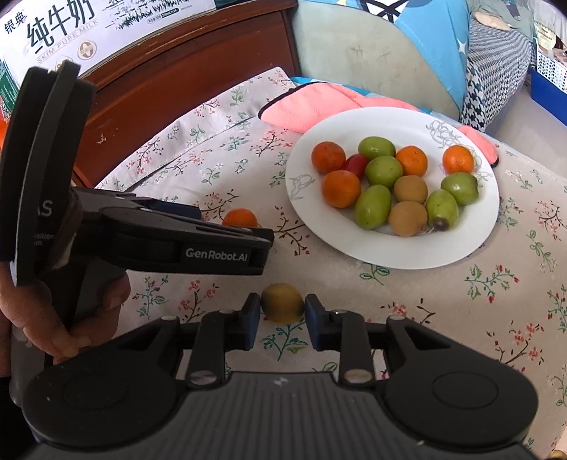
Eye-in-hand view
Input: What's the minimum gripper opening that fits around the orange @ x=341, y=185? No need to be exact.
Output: 31 millimeters
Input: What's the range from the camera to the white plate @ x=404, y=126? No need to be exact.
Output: 248 millimeters
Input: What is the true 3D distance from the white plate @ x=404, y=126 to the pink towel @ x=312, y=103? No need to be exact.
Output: 119 millimeters
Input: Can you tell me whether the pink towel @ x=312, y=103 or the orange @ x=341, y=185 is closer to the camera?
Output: the orange
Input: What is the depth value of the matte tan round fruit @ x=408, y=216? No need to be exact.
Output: 172 millimeters
